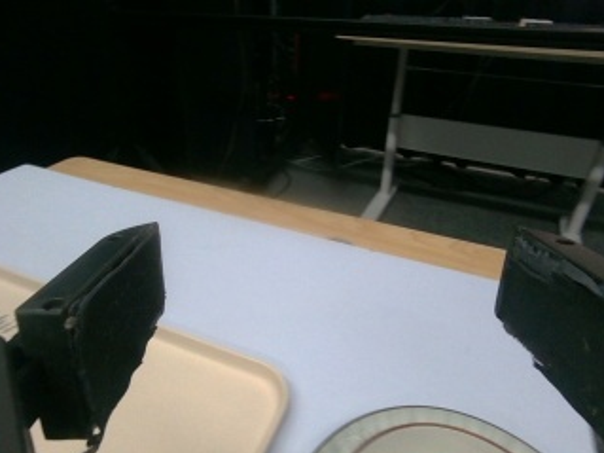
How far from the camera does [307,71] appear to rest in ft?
6.845

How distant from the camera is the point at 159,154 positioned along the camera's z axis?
164.9 cm

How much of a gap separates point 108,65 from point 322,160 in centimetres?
118.1

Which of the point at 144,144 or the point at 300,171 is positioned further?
the point at 300,171

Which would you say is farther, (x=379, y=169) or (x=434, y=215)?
(x=379, y=169)

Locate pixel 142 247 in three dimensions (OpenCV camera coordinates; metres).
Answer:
(-0.033, 0.004, 0.083)

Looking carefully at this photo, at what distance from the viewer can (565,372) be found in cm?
7.6

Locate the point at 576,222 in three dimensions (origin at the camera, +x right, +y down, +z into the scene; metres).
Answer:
(1.040, -0.015, 1.583)

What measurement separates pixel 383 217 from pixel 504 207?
1.848 ft

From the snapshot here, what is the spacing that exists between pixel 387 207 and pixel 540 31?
0.961m

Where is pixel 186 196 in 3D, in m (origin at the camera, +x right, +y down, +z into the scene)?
(-0.178, -0.047, 0.628)

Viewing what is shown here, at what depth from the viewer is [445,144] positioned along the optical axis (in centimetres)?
171.5

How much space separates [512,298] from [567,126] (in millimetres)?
1972

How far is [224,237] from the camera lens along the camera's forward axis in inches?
19.71

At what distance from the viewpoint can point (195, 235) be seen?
1.647 ft

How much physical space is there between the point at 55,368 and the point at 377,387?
30.0 centimetres

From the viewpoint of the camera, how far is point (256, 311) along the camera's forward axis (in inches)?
15.52

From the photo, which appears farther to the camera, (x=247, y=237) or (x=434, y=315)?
(x=247, y=237)

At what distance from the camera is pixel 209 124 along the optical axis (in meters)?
1.578

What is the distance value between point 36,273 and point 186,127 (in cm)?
117.2

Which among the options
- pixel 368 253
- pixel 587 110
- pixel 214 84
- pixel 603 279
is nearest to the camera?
pixel 603 279

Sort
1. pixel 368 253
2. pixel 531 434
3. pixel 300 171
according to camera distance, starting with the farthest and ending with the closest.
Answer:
pixel 300 171 → pixel 368 253 → pixel 531 434

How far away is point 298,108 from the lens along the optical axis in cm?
220.4
